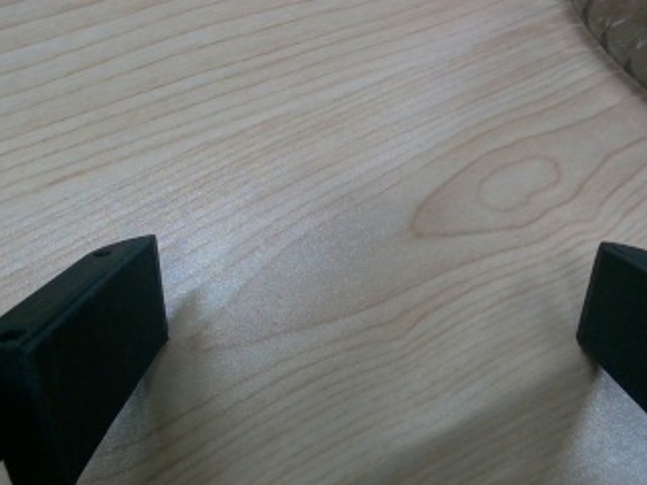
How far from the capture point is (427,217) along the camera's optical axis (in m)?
0.108

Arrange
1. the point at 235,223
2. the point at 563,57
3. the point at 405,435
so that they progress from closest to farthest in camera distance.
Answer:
the point at 405,435 < the point at 235,223 < the point at 563,57

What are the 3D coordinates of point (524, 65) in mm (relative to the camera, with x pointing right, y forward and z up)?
(60, 130, 53)

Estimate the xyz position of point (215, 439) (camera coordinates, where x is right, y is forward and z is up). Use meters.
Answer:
(-0.022, 0.088, -0.039)

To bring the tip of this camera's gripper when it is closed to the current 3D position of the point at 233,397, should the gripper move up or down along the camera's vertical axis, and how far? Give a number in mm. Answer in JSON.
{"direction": "down", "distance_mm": 24}

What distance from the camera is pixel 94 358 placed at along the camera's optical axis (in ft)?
0.219

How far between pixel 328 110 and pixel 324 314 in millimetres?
59

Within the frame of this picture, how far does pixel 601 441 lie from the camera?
86 millimetres

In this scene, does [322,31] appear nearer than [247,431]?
No

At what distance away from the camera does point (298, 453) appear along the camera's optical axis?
8.6cm

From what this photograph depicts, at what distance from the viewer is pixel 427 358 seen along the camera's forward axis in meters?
0.094

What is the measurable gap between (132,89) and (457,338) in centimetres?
11.1

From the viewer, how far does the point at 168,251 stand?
0.345 feet

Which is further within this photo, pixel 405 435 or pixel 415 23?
pixel 415 23

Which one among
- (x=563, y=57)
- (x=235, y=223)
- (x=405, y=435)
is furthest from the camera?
(x=563, y=57)

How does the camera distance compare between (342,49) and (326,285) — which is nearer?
(326,285)

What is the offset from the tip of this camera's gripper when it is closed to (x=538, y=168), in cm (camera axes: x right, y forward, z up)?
(4.5, 0.1, 2.7)

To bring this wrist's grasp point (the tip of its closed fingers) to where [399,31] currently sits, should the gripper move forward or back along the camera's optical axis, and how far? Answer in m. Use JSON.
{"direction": "forward", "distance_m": 0.023}

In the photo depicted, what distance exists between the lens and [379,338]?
0.314 ft

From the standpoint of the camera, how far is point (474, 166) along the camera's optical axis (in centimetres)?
11.5

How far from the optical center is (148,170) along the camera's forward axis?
115mm

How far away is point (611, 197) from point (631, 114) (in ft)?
0.100

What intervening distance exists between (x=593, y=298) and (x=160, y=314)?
0.277ft

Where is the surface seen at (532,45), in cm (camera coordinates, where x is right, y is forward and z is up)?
(6.5, 13.3, 6.1)

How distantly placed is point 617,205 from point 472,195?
37mm

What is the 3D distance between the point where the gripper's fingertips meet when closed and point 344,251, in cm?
1.2

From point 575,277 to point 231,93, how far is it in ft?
0.335
